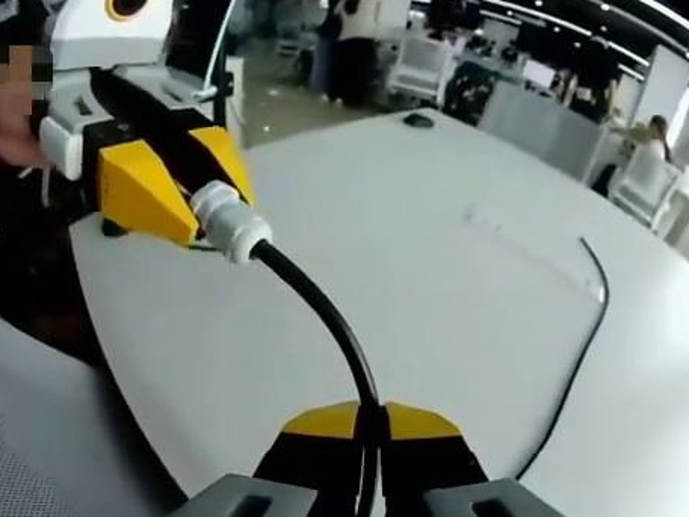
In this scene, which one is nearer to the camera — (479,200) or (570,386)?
(570,386)

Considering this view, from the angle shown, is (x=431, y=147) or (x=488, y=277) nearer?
(x=488, y=277)

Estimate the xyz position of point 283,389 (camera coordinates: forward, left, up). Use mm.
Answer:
(284, 59, -125)

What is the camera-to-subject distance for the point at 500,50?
287.4 centimetres

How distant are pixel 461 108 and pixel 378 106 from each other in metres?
1.146

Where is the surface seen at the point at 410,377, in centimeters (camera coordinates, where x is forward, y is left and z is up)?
(30.8, -6.6, -12.2)

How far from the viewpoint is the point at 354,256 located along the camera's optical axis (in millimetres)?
436

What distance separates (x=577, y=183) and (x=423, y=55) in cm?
196.8

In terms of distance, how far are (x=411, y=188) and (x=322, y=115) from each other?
9.109 ft

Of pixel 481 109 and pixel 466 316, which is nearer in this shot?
pixel 466 316

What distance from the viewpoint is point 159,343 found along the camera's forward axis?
296mm

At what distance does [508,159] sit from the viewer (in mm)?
833

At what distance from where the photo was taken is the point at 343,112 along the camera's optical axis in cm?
316.6

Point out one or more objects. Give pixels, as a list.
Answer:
- small white plastic cable gland (230, 222)
- thin black round cable (324, 312)

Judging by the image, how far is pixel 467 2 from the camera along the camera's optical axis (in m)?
2.374

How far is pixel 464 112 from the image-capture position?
2.418m

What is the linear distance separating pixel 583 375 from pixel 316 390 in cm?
33.8

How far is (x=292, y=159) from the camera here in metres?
0.631
